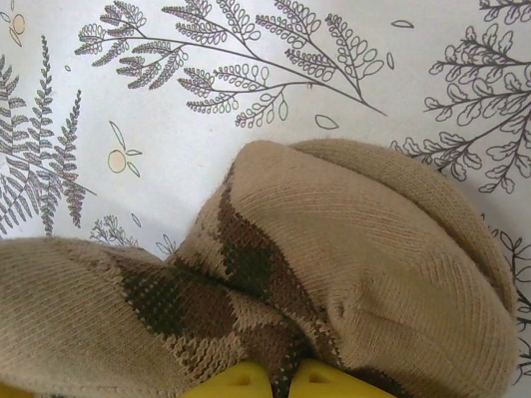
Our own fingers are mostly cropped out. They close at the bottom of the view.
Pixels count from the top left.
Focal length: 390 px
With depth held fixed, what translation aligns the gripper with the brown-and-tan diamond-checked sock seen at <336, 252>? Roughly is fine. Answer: Right by 1 centimetre, up by 3 centimetres
